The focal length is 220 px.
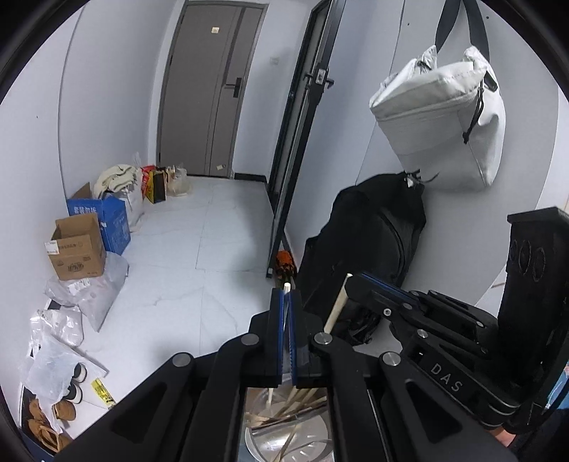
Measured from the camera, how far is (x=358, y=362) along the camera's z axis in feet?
0.209

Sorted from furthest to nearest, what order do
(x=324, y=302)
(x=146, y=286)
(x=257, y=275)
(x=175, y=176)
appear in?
(x=175, y=176) → (x=257, y=275) → (x=146, y=286) → (x=324, y=302)

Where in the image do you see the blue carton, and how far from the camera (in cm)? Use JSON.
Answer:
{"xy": [107, 220], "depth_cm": 81.7}

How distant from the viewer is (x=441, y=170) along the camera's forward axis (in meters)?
0.264

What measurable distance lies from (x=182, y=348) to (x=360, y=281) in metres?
0.831

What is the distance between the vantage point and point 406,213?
373mm

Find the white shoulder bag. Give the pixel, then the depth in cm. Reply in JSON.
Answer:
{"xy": [445, 124], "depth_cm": 19.2}

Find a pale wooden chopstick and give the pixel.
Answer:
[286, 286]

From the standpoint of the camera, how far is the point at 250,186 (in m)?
2.208

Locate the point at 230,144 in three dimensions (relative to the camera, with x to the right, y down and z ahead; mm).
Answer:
(-551, -1022, 2077)

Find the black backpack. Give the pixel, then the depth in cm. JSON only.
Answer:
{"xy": [370, 249], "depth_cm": 39.0}

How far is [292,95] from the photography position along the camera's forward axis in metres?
1.657

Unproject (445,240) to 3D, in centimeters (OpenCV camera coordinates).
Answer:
(31.7, -0.5, 34.5)

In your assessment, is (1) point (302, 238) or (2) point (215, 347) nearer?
(2) point (215, 347)

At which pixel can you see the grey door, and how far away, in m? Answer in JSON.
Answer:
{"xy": [210, 89], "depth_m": 1.677}

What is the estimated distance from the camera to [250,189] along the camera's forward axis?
83.84 inches

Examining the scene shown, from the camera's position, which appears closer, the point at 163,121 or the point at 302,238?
the point at 302,238

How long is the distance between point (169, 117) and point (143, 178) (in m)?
0.862

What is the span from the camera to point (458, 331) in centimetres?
11.2

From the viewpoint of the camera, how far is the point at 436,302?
0.434ft

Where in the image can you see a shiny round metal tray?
(282, 439)

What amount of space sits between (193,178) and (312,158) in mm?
1511

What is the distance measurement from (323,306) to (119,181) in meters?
1.189
